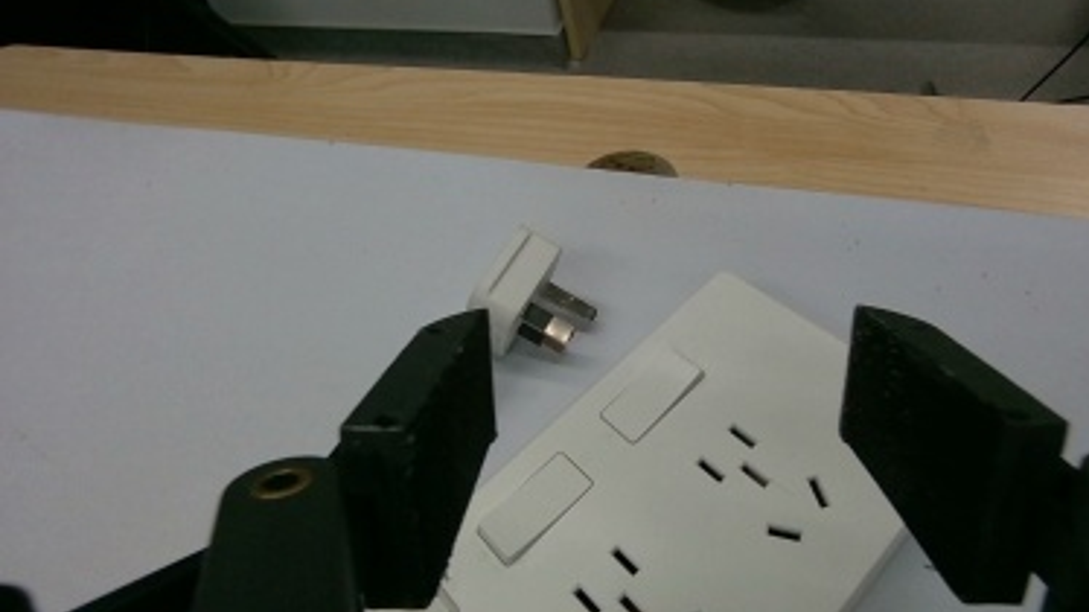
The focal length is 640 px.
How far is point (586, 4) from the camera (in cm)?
146.7
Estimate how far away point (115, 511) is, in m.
0.207
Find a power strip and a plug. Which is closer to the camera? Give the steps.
Power strip: at (682, 531), depth ≈ 15.4 cm
Plug: at (516, 289), depth ≈ 20.0 cm
Compare the depths: 15.4 < 20.0
Answer: power strip
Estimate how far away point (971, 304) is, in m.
0.211
